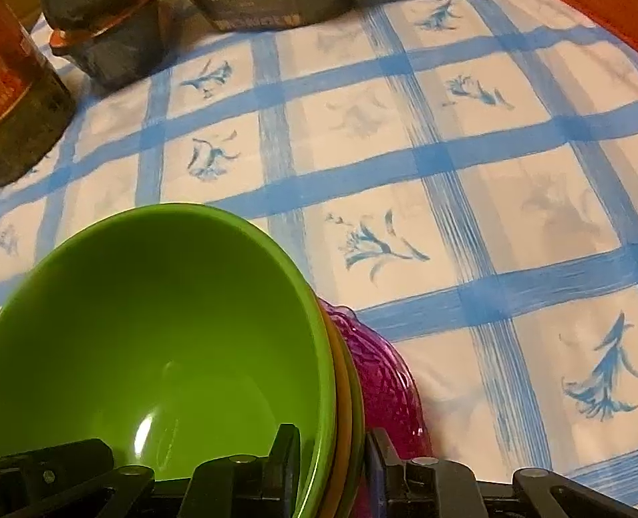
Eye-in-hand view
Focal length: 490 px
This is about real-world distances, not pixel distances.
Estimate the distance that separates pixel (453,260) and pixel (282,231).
4.6 in
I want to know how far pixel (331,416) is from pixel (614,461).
7.8 in
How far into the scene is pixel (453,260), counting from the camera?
11.7 in
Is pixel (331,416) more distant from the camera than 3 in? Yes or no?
yes
